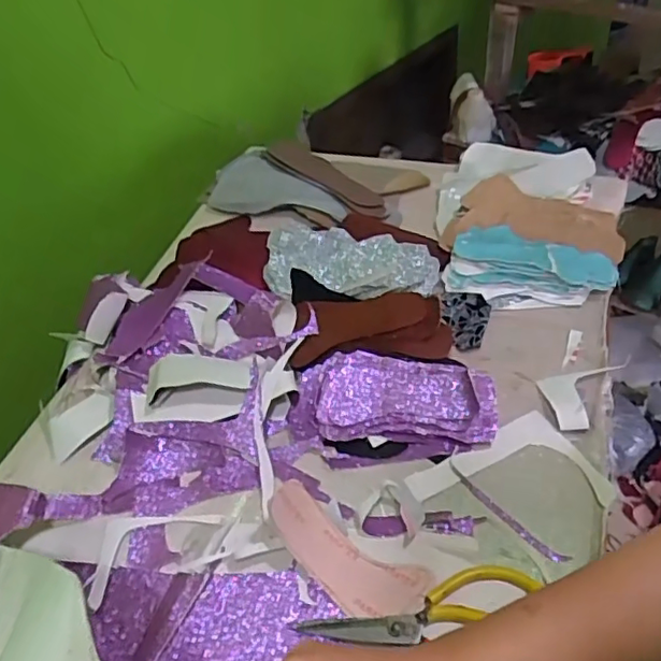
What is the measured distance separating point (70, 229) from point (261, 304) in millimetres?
808

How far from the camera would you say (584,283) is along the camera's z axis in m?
0.745

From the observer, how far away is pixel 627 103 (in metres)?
1.203

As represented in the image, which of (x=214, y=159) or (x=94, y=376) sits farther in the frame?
(x=214, y=159)

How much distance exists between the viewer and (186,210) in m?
1.382

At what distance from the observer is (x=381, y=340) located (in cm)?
71.8

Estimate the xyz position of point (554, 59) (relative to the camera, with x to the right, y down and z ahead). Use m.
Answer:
(0.531, -0.644, 1.463)

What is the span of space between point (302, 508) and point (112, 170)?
3.139 ft

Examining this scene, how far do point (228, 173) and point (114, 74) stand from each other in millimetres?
297

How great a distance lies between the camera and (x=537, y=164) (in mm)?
888

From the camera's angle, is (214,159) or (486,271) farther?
(214,159)

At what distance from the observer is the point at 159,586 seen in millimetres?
560

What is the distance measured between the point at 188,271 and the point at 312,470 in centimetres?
31.0

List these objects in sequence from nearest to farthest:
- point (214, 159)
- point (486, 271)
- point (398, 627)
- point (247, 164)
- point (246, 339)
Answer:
point (398, 627) < point (246, 339) < point (486, 271) < point (247, 164) < point (214, 159)

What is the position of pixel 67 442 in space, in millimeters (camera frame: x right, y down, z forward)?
(-275, 117, 674)

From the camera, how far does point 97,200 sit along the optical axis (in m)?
1.315

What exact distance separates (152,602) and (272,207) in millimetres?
578

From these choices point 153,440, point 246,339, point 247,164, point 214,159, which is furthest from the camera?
point 214,159

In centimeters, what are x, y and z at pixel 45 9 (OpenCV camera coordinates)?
(-44.8, -50.7, 101.1)

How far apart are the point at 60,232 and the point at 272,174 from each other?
0.589 metres

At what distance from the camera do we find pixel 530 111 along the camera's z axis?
1.294m

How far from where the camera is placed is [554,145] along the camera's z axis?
1276 millimetres

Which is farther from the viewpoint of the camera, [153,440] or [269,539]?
[153,440]
